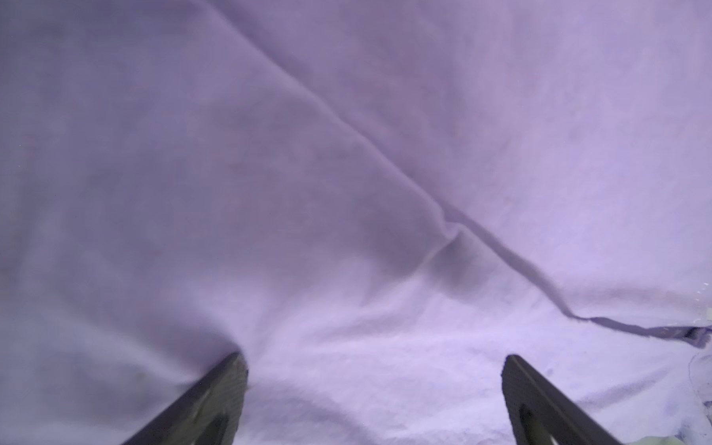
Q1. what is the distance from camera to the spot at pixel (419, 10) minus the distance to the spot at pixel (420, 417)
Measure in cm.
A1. -8.2 cm

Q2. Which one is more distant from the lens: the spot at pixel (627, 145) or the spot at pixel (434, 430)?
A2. The spot at pixel (434, 430)

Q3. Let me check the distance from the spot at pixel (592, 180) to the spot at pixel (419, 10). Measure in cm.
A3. 9.4 cm

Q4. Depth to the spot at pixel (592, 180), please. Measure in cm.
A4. 10.2 cm

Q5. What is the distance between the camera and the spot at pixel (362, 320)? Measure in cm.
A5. 10.5 cm

